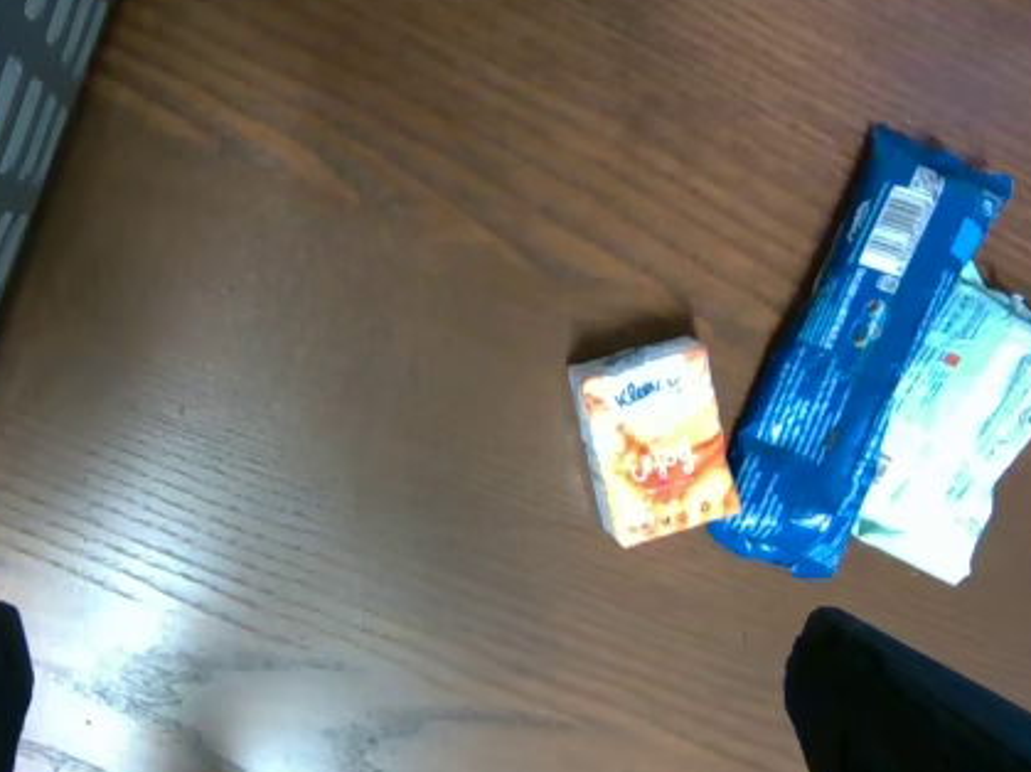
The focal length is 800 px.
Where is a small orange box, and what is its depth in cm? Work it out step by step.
Pixel: (640, 389)
Edges: (635, 351), (674, 528)
Span in pixels = √((674 − 635)² + (528 − 351)²) = 181 px
Actual span ≈ 7.3 cm
Distance from the camera = focal length × actual span / span in pixels = 800 × 7.3 / 181 = 32.3 cm
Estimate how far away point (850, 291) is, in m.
0.32
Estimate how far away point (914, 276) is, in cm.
31.8
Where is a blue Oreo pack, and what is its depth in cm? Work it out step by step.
Pixel: (810, 429)
Edges: (758, 559), (946, 153)
Span in pixels = √((946 − 758)² + (559 − 153)²) = 447 px
Actual span ≈ 18.6 cm
Distance from the camera = focal length × actual span / span in pixels = 800 × 18.6 / 447 = 33.3 cm
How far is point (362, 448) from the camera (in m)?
0.33
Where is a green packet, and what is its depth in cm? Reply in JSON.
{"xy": [992, 377], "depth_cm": 32.5}
